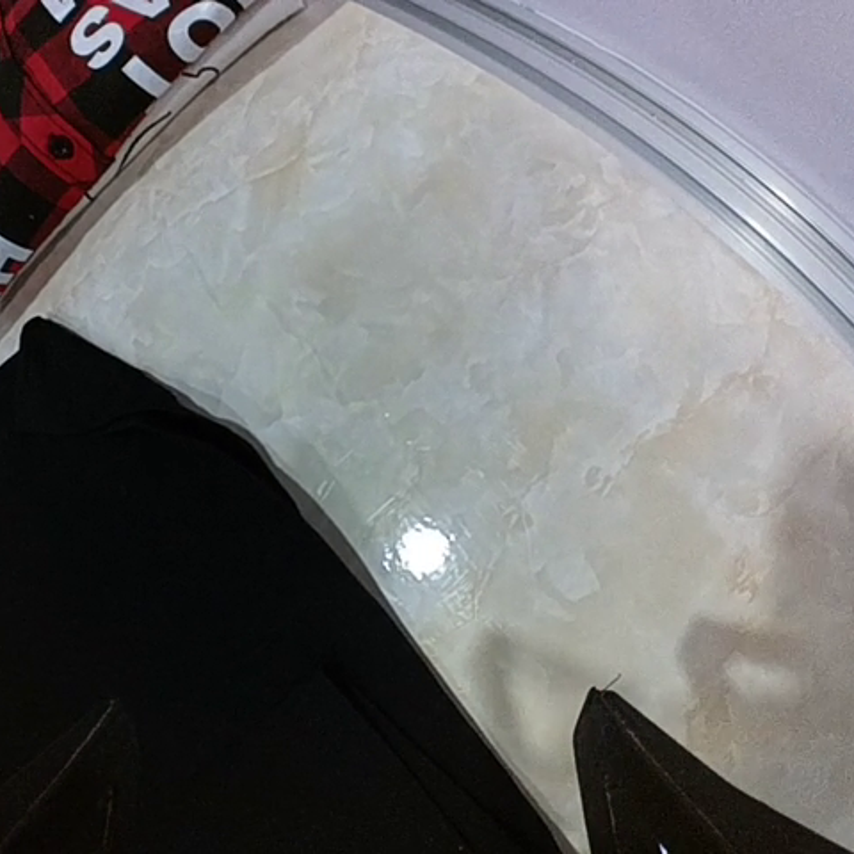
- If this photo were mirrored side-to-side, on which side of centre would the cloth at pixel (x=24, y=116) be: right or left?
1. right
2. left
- 1
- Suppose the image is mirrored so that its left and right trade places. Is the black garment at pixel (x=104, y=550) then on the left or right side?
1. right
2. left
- 1
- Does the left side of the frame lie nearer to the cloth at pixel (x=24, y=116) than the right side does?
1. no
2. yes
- 2
